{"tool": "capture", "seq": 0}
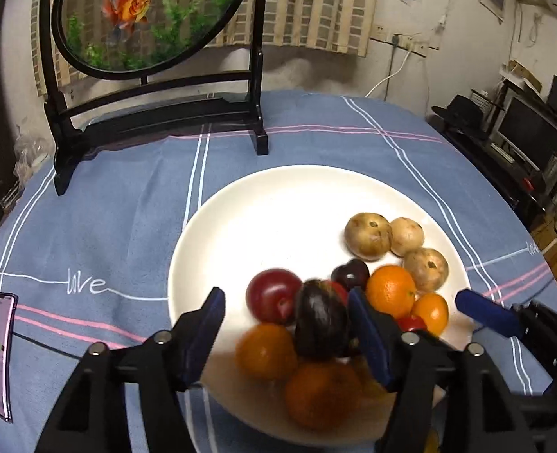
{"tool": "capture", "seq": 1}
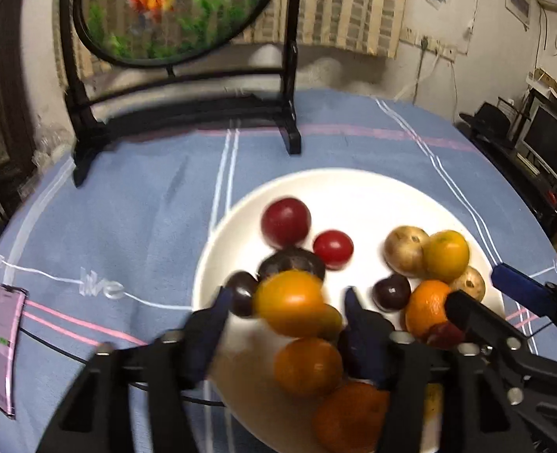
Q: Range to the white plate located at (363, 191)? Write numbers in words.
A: Twenty-three centimetres.
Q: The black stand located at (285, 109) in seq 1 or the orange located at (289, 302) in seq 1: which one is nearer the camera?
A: The orange.
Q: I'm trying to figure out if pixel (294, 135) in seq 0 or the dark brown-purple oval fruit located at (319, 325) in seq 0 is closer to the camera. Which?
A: The dark brown-purple oval fruit located at (319, 325) in seq 0.
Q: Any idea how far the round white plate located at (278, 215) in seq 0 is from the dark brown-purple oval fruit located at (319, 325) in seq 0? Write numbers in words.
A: Fourteen centimetres.
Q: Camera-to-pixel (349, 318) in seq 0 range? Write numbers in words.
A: Eleven centimetres.
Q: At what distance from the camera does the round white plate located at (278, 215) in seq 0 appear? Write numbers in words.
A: Twenty-three centimetres.
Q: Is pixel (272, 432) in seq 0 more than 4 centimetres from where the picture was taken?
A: Yes.
